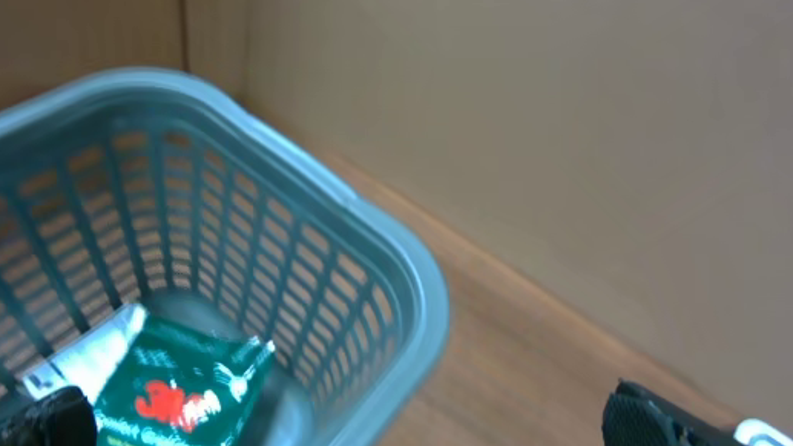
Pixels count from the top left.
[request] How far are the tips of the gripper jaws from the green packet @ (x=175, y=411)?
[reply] Roughly 385 mm.
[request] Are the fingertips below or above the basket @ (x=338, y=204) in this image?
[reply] In the image, the fingertips are below the basket @ (x=338, y=204).
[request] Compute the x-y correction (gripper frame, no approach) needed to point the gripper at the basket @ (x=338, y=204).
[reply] It's 10 mm left and 58 mm down.
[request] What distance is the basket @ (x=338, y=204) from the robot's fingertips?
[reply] About 251 mm from the basket @ (x=338, y=204).
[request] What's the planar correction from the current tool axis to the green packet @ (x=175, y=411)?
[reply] You'd move 153 mm left and 252 mm down.
